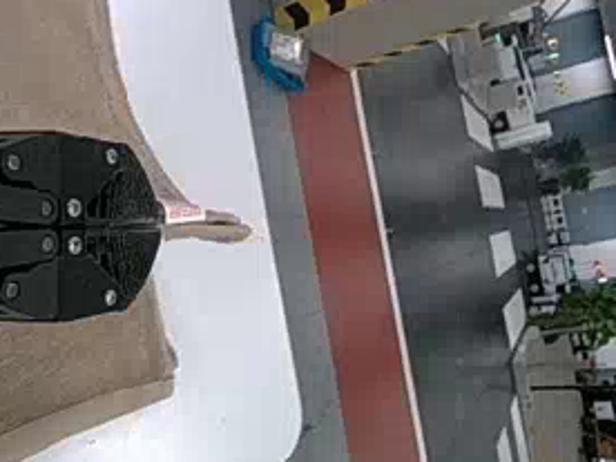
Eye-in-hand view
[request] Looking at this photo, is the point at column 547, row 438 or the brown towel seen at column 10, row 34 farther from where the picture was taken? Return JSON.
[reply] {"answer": "point at column 547, row 438"}
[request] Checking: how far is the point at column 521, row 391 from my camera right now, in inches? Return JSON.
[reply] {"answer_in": 233.6}
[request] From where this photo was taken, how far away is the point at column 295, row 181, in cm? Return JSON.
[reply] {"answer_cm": 224.3}
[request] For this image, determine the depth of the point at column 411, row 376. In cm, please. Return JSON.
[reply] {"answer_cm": 313.8}
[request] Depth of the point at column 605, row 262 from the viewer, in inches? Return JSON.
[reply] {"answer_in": 467.2}
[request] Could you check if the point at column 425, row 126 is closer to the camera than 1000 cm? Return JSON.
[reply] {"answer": true}
